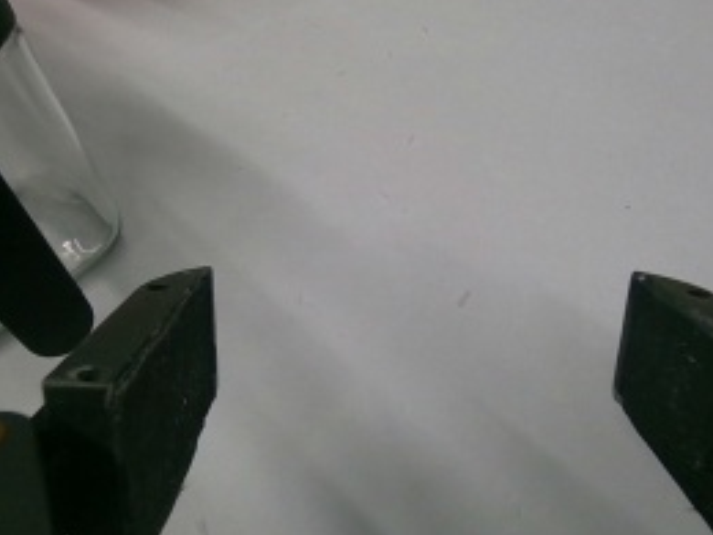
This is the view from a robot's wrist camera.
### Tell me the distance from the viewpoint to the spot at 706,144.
16.9 centimeters

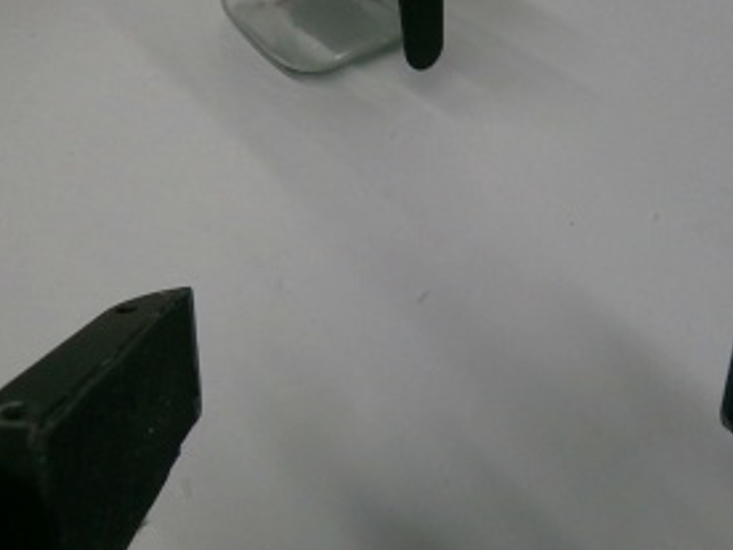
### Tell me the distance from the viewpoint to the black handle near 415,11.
19.3 centimeters

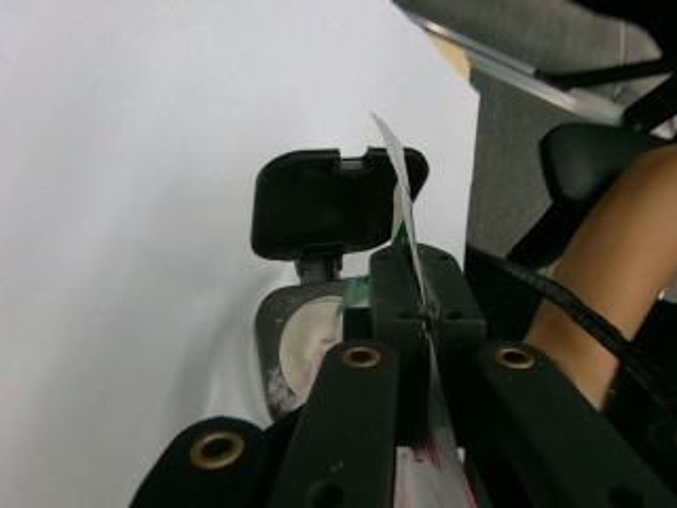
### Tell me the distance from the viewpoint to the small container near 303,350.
22.5 centimeters

